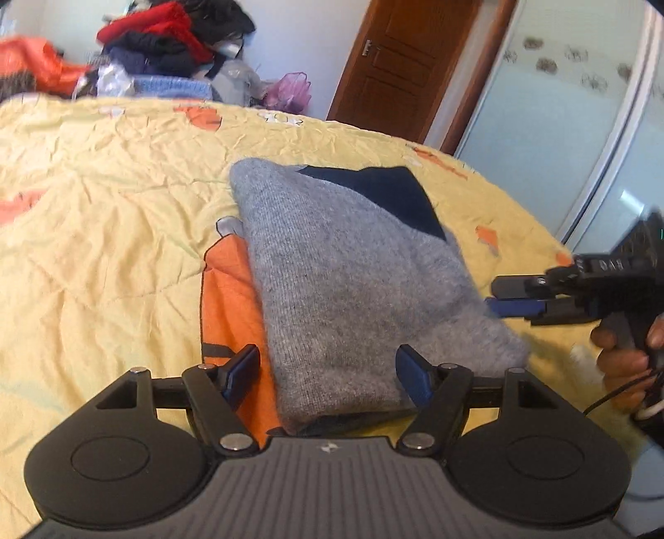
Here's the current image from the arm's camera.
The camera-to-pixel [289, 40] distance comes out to 175 cm.
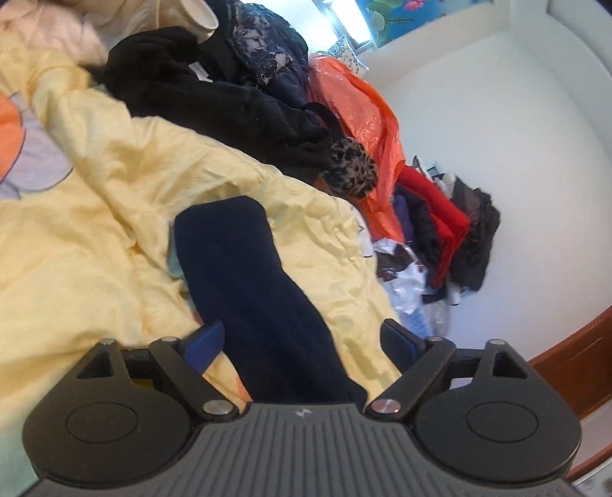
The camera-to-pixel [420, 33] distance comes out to 164 cm.
